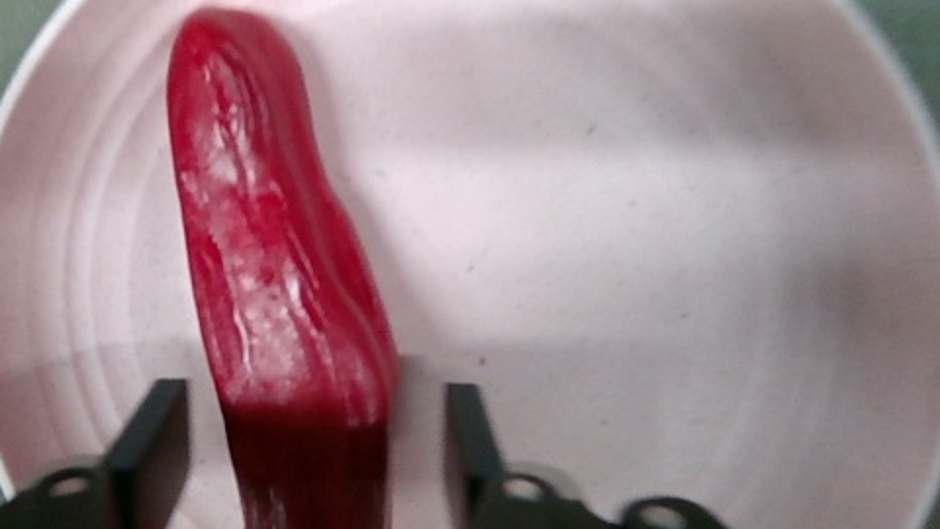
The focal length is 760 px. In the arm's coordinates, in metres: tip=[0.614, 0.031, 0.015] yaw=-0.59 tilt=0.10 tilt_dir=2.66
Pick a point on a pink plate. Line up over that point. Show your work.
Pink plate: at (670, 175)
Going straight down, the gripper lands at: (314, 450)
Offset right in the picture ≈ 0.076 m
Offset up in the picture ≈ 0.058 m
Picture right, in the arm's axes = (cos(yaw), sin(yaw)) = (cos(-0.59), sin(-0.59)) = (0.831, -0.556)
Picture up, in the arm's axes = (-sin(yaw), cos(yaw)) = (0.556, 0.831)
Move = offset right × picture right + offset up × picture up = 0.076 × (0.831, -0.556) + 0.058 × (0.556, 0.831) = (0.095, 0.006) m
Goal = tip + move = (0.614, 0.031) + (0.095, 0.006) = (0.709, 0.037) m
Distance to move = √(0.095² + 0.006²) = 0.095 m
Lined up already (within 0.02 m)? 0.095 ≥ 0.02, so no
